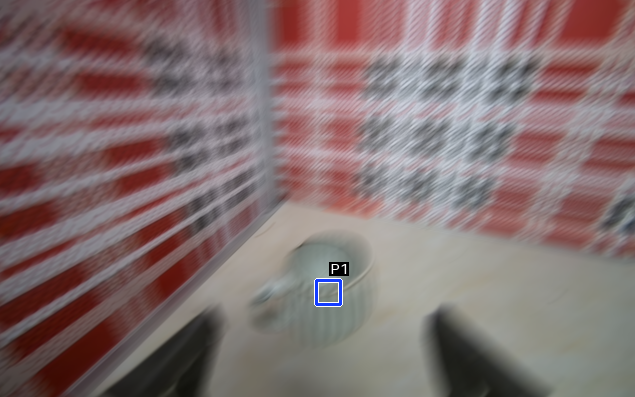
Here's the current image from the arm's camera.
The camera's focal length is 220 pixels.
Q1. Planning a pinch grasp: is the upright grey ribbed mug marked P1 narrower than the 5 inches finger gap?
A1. yep

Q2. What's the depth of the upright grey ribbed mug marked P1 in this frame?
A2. 8.0 inches

